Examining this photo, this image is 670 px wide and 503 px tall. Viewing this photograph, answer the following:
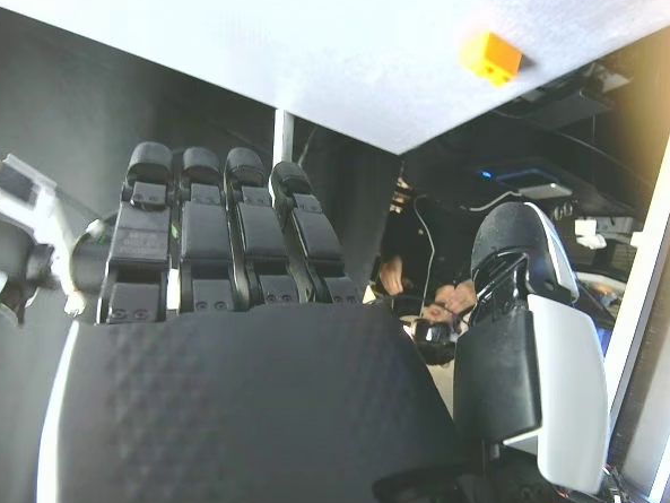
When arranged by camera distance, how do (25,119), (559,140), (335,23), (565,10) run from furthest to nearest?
1. (559,140)
2. (25,119)
3. (335,23)
4. (565,10)

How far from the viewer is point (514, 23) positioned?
22.0 centimetres

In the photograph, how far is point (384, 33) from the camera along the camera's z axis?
280mm

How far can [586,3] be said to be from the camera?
187 millimetres

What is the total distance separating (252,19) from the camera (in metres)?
0.313

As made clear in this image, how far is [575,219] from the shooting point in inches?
39.42

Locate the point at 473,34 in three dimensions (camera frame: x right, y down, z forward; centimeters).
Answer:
(9.6, -15.0, 24.4)

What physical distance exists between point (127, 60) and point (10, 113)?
0.644 ft

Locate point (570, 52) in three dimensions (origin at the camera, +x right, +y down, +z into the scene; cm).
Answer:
(15.3, -13.0, 22.6)

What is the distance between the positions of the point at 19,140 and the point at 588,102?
2.966 ft

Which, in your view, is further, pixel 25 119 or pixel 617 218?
pixel 617 218

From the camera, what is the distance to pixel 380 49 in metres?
0.301

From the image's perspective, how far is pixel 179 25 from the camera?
1.155 ft

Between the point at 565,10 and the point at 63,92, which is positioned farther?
the point at 63,92

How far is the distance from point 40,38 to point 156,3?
374 millimetres

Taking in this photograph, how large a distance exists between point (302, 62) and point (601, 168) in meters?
0.766

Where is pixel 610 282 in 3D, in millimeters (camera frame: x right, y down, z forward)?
(821, 90, 1016)

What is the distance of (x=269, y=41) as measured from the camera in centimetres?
33.9

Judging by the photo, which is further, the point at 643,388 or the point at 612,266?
the point at 612,266

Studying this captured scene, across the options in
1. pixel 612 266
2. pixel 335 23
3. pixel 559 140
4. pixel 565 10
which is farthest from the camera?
pixel 612 266

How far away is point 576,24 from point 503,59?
0.047m

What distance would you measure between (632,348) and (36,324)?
822 millimetres

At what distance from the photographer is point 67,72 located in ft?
1.861
